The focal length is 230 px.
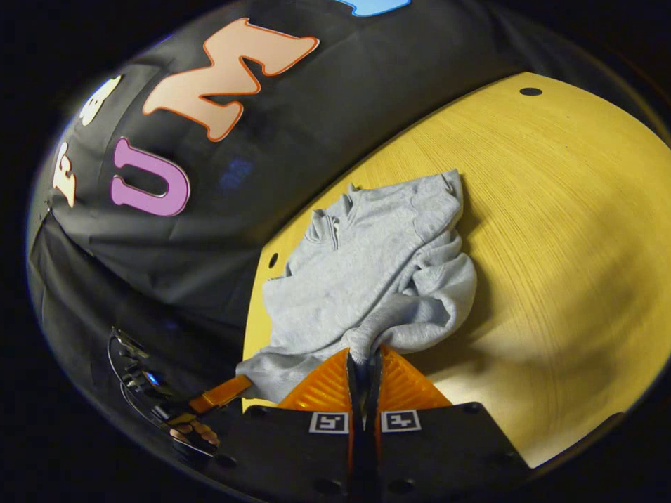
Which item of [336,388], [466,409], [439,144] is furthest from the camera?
[439,144]

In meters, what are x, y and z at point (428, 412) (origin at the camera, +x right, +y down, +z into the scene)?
(0.032, 0.069, 0.058)

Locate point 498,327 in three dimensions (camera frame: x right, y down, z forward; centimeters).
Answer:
(15.1, 8.2, 16.1)

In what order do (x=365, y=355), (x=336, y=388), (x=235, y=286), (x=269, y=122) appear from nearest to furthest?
(x=336, y=388) → (x=365, y=355) → (x=269, y=122) → (x=235, y=286)

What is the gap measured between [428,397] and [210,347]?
1184 mm

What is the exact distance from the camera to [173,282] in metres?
0.698

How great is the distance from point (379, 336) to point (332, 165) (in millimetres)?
473

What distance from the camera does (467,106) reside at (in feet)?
1.085

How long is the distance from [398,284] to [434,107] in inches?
18.93

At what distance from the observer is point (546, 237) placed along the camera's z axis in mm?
154

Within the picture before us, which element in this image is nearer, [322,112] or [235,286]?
[322,112]

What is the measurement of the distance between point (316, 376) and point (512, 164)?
1.134 ft

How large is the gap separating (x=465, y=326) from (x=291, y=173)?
506 mm

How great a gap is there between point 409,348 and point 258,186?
0.547 meters

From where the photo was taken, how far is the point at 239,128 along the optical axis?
397 mm

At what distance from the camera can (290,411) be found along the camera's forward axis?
0.217 feet

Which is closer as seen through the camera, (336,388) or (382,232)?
(336,388)

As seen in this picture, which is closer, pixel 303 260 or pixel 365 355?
pixel 365 355

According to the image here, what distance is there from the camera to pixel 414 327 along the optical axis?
0.145 metres

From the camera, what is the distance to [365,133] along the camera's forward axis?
0.426 metres

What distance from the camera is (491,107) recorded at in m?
0.277

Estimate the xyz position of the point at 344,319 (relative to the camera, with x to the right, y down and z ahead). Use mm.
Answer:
(10, 97, 271)

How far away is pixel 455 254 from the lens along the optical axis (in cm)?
20.5
